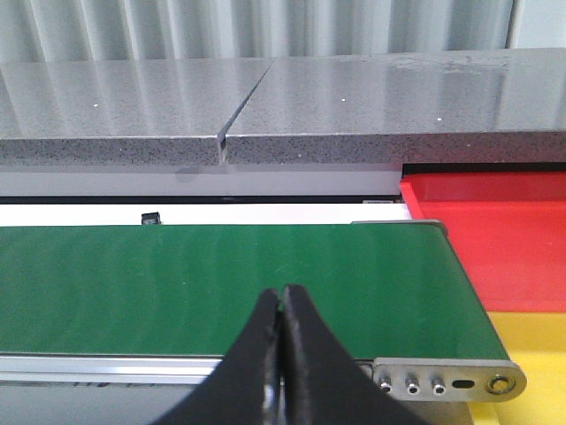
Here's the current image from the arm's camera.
**Question:** How far is the fingertip position from the yellow tray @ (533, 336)?
**Answer:** around 28.6 centimeters

